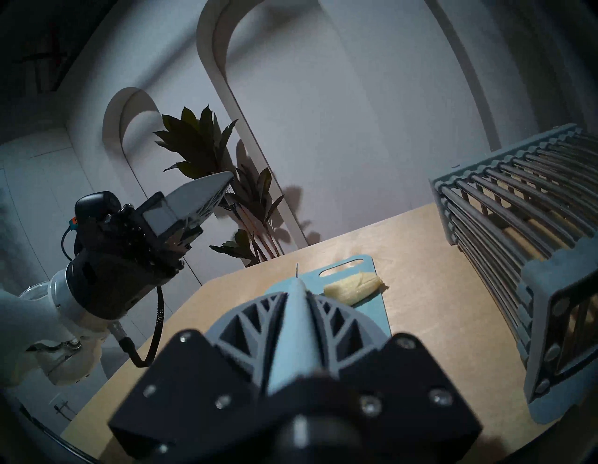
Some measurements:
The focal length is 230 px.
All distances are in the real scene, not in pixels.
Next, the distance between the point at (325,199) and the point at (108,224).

~152.8 cm

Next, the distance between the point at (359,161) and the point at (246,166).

~74.7 cm

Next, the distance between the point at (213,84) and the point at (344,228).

~132.5 cm

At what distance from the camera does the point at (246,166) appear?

That's 148.0 cm.

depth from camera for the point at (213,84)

Estimated at 134.9 cm.

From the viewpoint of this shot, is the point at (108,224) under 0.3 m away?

yes

